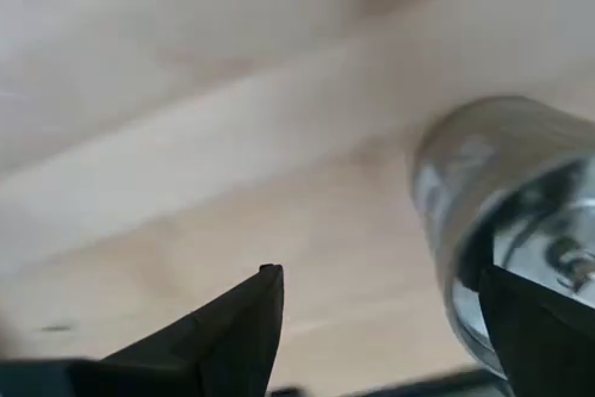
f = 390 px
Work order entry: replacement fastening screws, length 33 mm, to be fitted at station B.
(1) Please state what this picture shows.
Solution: The picture shows a shiny, silver-coloured cylindrical object with an open end on a light wooden surface, with the dark fingers of a gripper at the lower edge.
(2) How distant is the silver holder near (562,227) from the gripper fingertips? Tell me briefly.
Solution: Measured from the fingertips, the silver holder near (562,227) is 5.1 cm away.
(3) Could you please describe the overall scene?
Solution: The scene is a slightly blurred view of a pale wooden surface with visible grain. A metallic, hollow cylindrical object lies at the right, partly cut off by the edge of the frame. Two black gripper fingers extend into view from the bottom.
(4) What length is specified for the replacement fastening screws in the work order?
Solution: The specified length is 33 mm.
